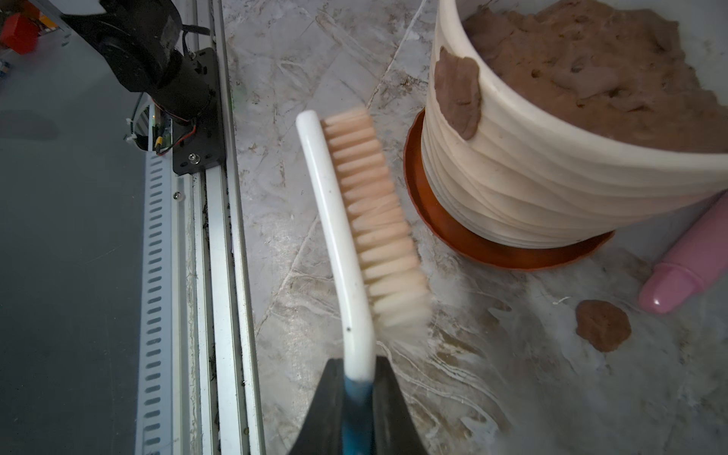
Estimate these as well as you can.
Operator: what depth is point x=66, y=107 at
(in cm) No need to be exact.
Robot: About 42 centimeters.
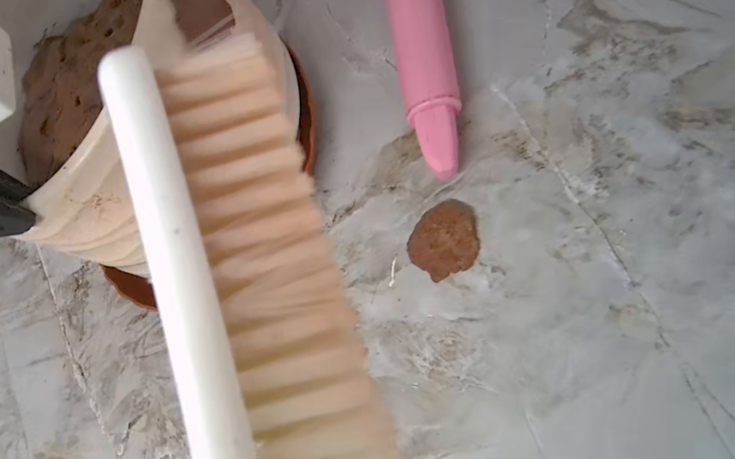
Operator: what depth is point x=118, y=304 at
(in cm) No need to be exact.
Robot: About 45 centimeters.
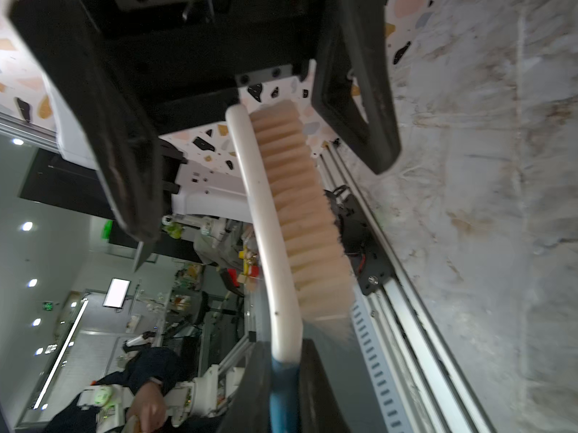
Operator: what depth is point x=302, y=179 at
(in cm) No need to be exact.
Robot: About 10 centimeters.
